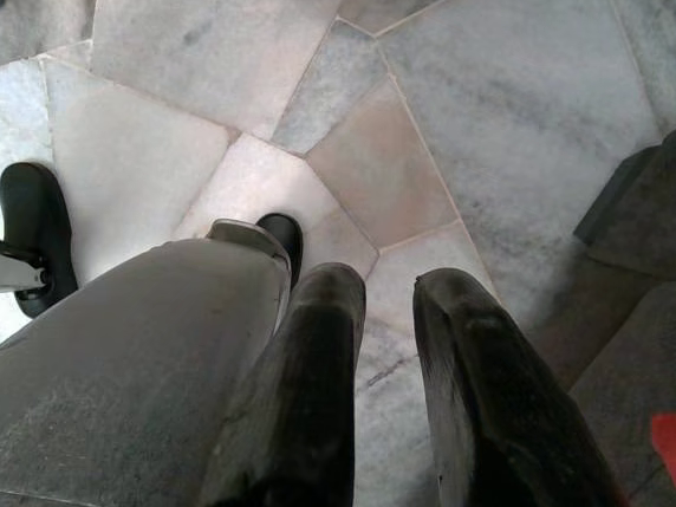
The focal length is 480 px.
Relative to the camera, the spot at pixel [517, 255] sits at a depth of 646 mm.
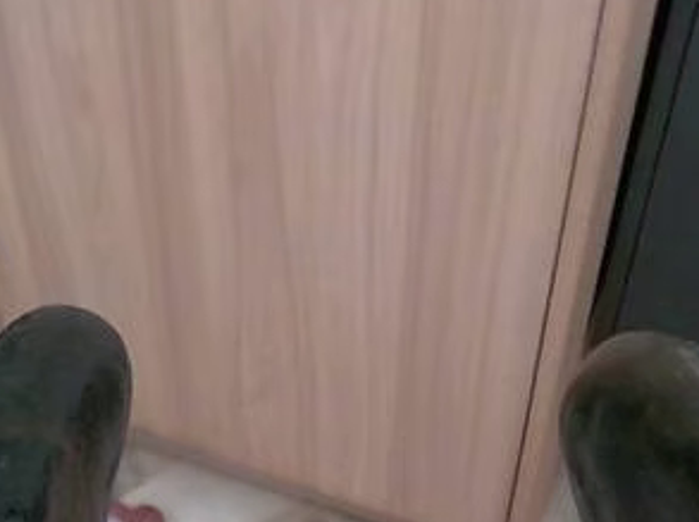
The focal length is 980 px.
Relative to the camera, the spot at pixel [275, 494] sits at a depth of 1055 mm.
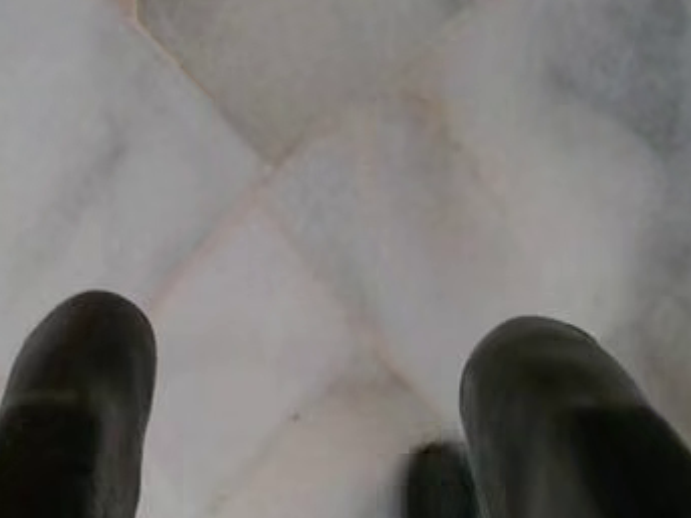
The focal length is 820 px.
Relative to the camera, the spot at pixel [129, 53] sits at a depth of 674 mm.
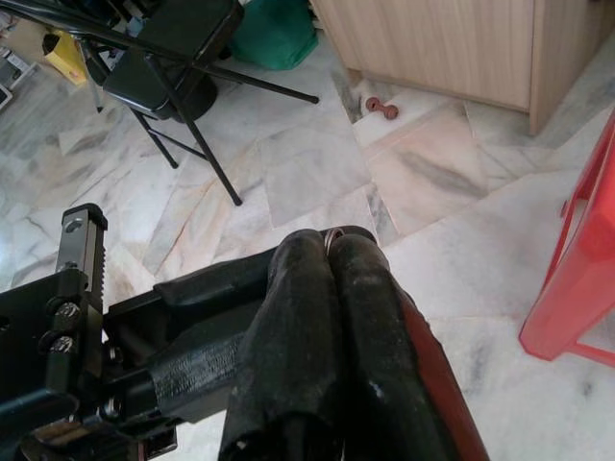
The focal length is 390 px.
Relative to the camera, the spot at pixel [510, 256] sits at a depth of 815 mm.
